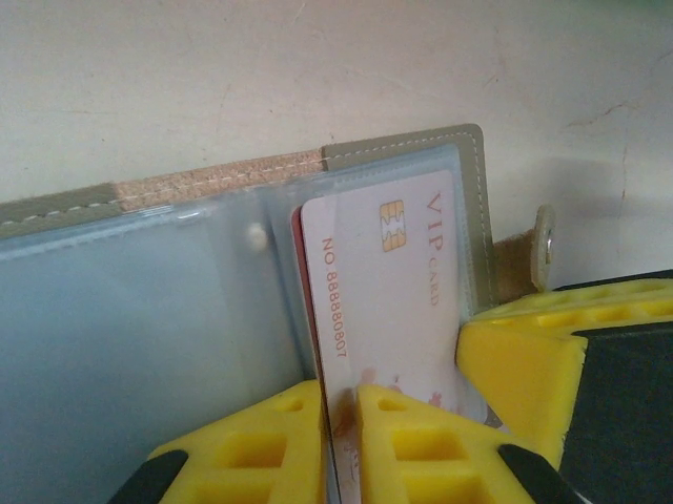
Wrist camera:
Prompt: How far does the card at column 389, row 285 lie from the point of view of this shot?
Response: Approx. 4.2 in.

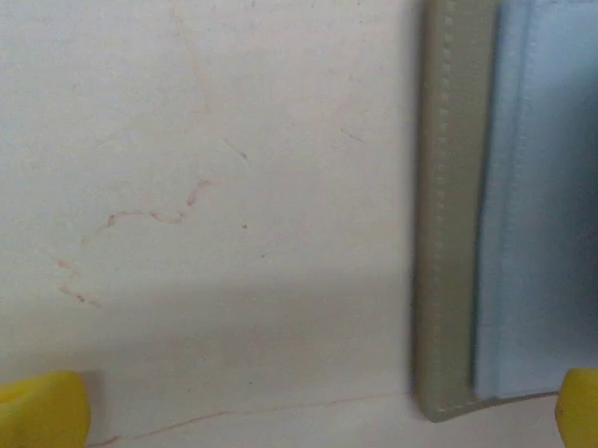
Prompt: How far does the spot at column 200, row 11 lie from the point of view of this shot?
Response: Approx. 3.6 in.

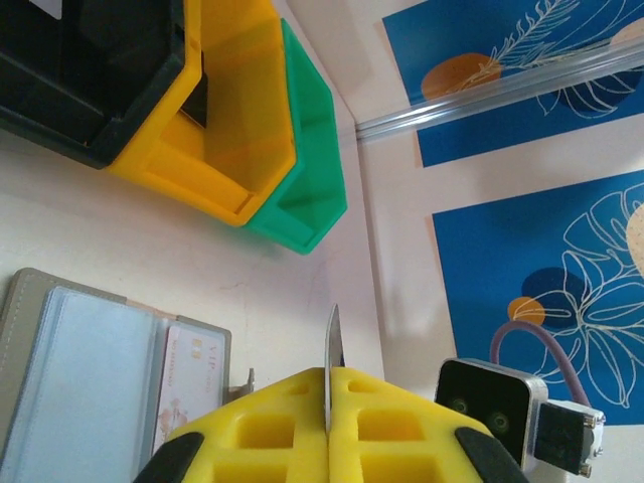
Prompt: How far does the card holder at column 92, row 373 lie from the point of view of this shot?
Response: Approx. 7.5 in.

